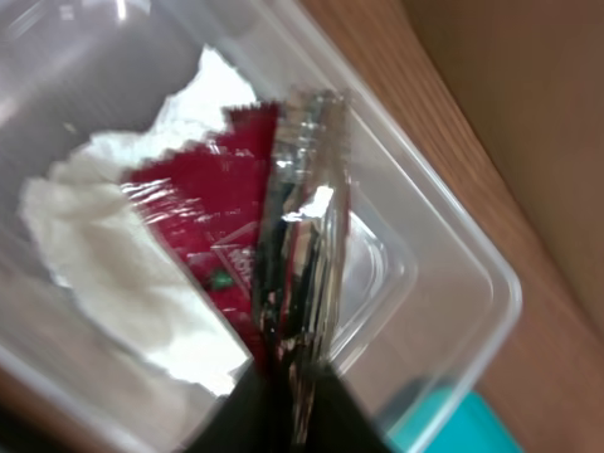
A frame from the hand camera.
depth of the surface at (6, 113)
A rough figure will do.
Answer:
It's roughly 9 inches from the lens.
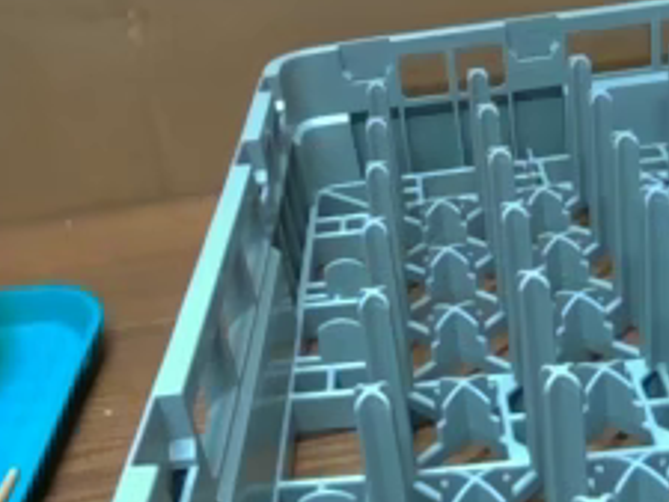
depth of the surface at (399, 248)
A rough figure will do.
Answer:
It's roughly 20 inches from the lens.
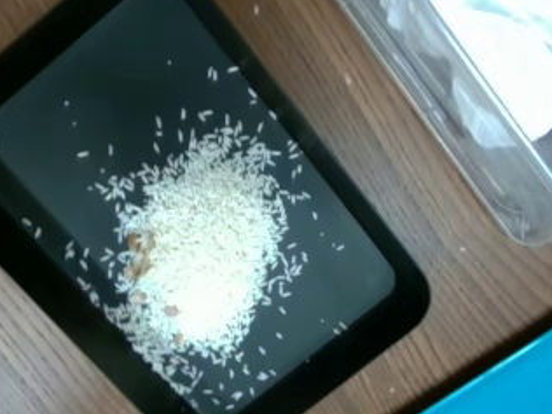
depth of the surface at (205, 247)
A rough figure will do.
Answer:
It's roughly 14 inches from the lens.
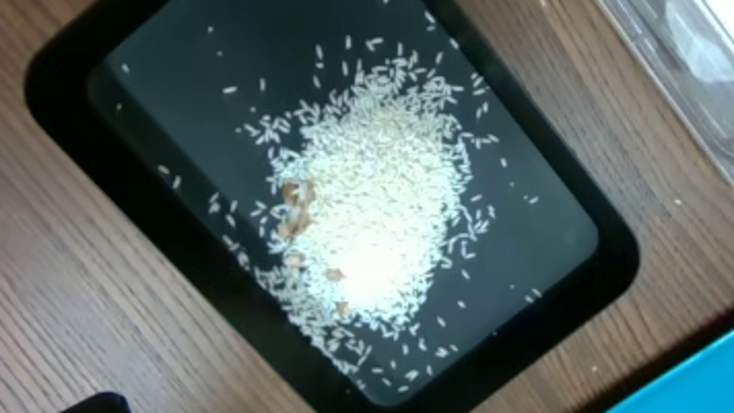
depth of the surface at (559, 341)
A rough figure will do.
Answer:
It's roughly 15 inches from the lens.
